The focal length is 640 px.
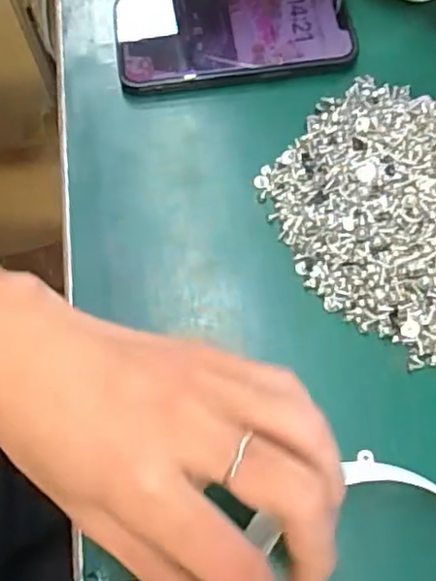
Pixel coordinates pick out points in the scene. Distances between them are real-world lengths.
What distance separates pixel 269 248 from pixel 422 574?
0.17 m

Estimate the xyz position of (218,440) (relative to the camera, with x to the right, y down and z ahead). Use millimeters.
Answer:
(0, 51, 222)

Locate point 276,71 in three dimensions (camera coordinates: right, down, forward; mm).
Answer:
(36, -134, 384)

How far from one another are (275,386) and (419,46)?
29.0cm

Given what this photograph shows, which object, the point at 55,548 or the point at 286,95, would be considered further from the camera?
the point at 55,548

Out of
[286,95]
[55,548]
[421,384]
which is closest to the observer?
[421,384]

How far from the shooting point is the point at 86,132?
0.39 metres

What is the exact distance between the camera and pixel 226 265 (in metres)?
0.36

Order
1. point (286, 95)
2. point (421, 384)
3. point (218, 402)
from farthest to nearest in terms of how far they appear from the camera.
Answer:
point (286, 95) > point (421, 384) > point (218, 402)

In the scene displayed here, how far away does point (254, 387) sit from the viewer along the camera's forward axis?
0.24 metres

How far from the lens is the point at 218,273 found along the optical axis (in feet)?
1.17

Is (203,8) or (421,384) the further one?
(203,8)

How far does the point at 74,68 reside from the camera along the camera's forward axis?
392 mm

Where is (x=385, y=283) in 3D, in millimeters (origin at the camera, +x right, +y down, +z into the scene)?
(88, -4, 339)

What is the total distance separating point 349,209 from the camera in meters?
0.35

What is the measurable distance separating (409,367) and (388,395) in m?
0.02

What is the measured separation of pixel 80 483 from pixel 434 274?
0.20 metres

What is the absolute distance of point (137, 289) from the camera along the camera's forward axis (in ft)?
1.17

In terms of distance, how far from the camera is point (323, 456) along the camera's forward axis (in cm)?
22.9

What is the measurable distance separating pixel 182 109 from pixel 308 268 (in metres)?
0.12

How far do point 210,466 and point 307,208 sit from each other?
179mm

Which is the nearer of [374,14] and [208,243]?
[208,243]

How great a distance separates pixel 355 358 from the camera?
34.3 cm
